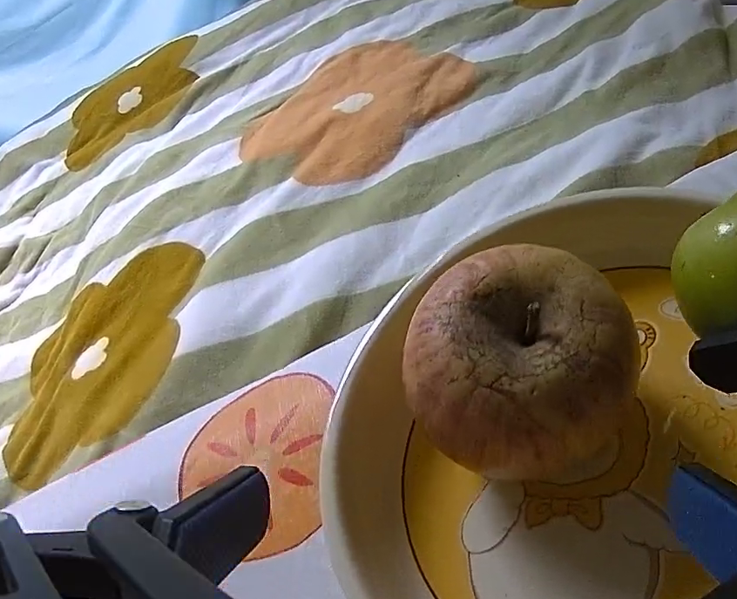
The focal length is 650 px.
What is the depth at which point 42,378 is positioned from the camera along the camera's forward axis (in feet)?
2.185

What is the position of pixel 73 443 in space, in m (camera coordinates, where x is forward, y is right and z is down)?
(0.564, -0.284, 0.131)

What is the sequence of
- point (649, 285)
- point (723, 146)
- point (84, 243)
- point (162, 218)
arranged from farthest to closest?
point (84, 243) → point (162, 218) → point (723, 146) → point (649, 285)

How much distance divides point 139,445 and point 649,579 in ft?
0.755

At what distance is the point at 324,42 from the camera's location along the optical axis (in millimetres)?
883

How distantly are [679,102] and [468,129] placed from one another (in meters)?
0.219

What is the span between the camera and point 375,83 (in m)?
0.770

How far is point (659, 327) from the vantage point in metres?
0.224

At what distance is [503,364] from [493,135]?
51.0cm

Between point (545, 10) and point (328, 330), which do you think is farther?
point (545, 10)

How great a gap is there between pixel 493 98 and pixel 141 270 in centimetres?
42.5

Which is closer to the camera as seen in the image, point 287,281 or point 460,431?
point 460,431

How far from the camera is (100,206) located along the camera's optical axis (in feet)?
2.730

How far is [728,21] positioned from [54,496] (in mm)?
759

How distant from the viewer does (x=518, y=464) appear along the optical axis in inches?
6.83

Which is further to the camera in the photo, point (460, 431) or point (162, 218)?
point (162, 218)

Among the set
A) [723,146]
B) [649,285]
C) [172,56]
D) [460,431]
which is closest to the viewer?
[460,431]

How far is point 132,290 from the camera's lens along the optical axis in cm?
66.5

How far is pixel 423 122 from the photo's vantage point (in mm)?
691

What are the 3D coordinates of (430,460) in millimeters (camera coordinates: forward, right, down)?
(223, 21, 56)

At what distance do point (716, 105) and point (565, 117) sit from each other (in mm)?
153

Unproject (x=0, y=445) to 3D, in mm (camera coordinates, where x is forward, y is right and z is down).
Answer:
(622, -412, 153)

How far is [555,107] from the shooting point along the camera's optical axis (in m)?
0.631
